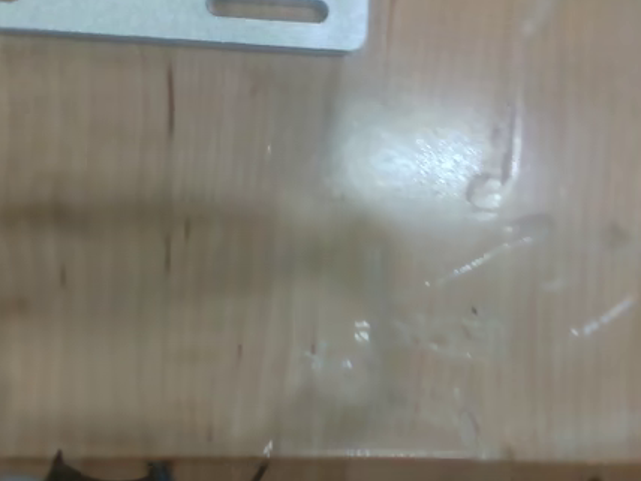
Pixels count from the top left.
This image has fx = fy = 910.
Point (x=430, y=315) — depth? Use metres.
0.252 metres
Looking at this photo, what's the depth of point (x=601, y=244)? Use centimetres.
25.6 centimetres
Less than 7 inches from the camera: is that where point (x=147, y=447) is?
No
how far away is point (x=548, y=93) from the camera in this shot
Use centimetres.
25.2 centimetres
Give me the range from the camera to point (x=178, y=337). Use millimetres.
244 millimetres
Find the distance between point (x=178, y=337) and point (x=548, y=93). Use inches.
4.8 inches
